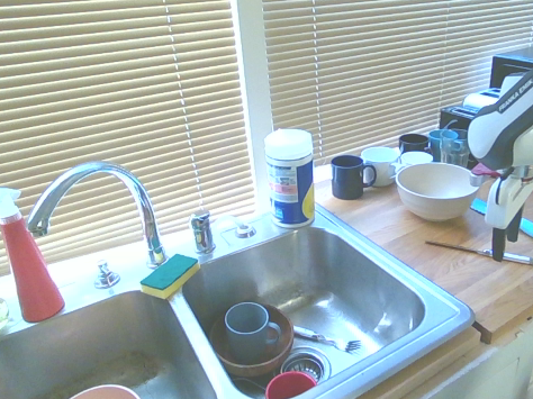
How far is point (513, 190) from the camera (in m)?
0.756
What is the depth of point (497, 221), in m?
0.761
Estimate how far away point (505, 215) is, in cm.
75.2
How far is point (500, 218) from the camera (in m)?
0.756
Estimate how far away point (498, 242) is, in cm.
82.1
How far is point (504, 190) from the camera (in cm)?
74.9
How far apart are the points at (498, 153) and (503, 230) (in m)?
0.221
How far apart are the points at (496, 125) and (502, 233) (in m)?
0.262
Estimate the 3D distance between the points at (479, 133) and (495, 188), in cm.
14.0
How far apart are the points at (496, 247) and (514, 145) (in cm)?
27.2
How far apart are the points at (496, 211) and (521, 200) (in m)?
0.095
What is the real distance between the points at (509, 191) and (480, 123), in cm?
15.4
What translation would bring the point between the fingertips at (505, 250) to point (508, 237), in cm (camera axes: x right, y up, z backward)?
2.0, 2.0, -2.9
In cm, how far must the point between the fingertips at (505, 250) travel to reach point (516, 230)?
4.8
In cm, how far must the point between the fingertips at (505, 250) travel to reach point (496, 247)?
6.2
